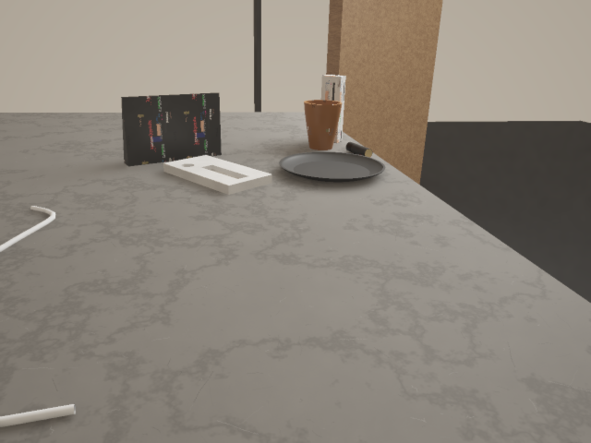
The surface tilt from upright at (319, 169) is 90 deg.
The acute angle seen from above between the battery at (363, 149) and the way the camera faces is 27 deg.
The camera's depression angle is 21 deg.
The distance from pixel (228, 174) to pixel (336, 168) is 6 inches.
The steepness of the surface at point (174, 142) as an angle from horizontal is 90 deg.
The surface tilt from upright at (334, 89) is 0 deg.
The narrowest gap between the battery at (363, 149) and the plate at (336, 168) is 1 inch.
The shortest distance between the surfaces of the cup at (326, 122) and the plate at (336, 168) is 2 inches.
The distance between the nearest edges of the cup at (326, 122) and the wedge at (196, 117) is 5 inches.
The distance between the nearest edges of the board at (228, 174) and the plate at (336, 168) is 1 inch.
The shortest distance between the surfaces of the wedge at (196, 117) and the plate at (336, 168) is 4 inches.
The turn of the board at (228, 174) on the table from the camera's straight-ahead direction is 48 deg.
